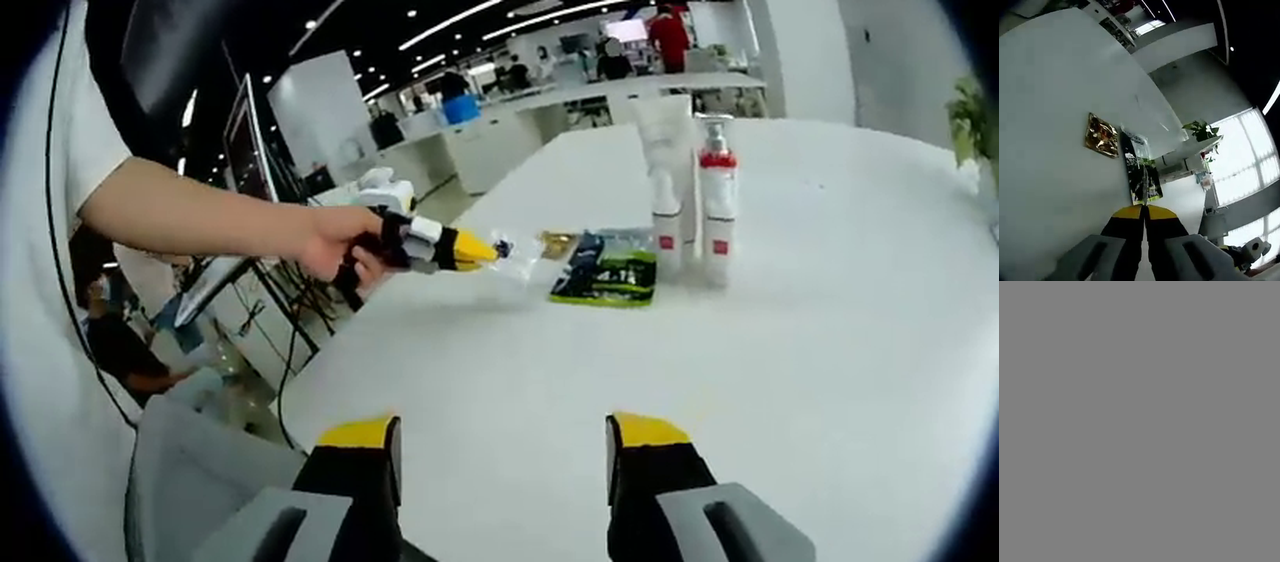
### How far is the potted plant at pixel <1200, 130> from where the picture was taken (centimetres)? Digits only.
105.5

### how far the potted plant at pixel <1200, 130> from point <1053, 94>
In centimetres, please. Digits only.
114.7

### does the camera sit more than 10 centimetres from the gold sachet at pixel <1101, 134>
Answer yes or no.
Yes.

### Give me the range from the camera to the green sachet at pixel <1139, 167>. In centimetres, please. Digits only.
23.9

